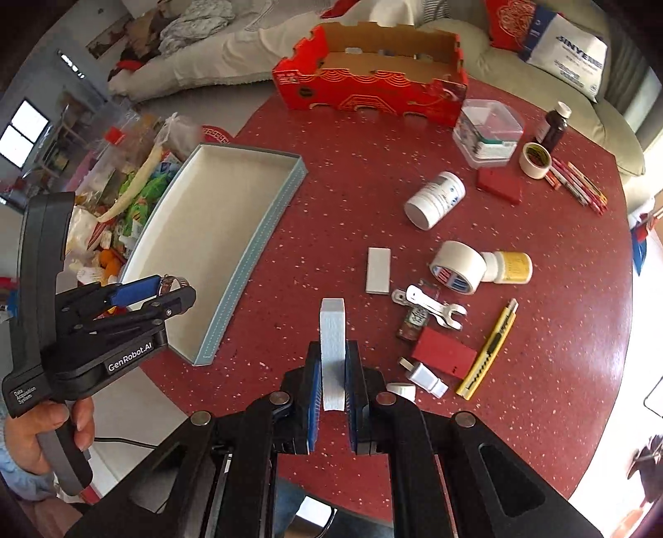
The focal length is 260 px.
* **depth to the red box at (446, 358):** 232mm
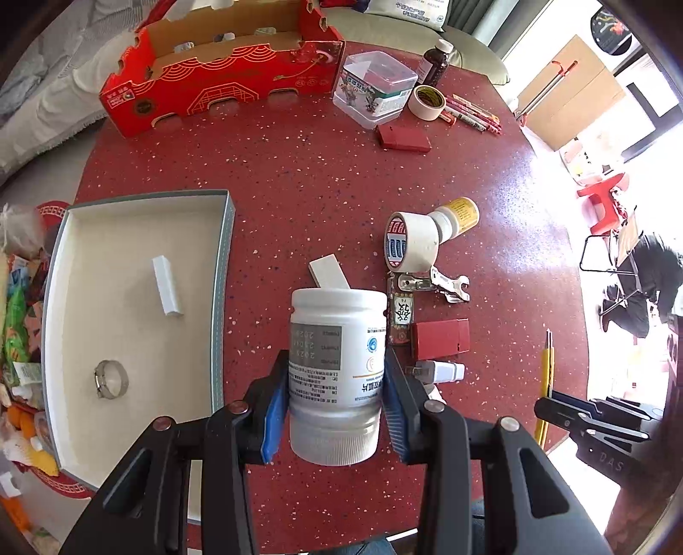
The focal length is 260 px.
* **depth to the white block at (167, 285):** 178mm
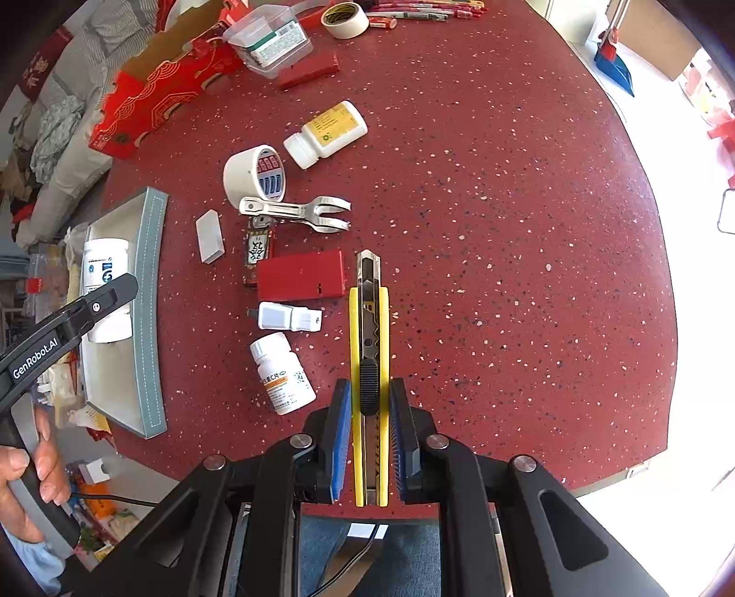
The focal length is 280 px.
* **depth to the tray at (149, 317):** 246mm
